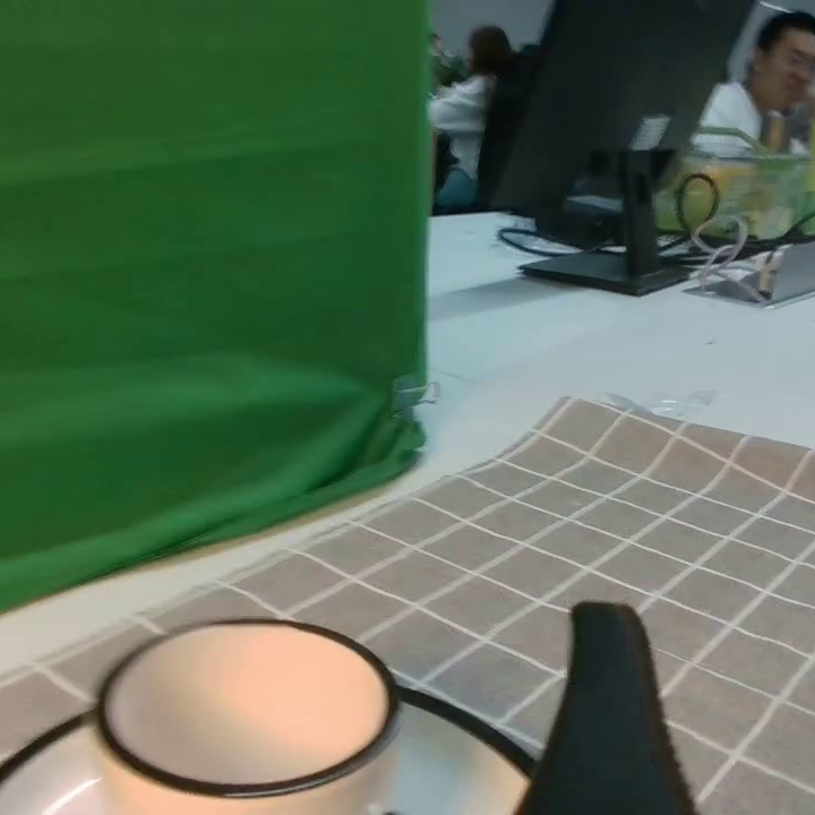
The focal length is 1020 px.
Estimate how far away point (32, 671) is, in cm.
40.5
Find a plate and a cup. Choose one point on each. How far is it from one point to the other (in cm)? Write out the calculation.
Plate: at (465, 768), depth ≈ 35.0 cm
Cup: at (245, 714), depth ≈ 27.6 cm
Difference across the image ≈ 7.2 cm
Depth difference = 35.0 − 27.6 = 7.4 cm
Total distance = √(difference across the image² + depth difference²) = √(7.2² + 7.4²) = 10.3 cm
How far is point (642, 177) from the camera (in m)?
1.344
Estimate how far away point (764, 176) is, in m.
1.748
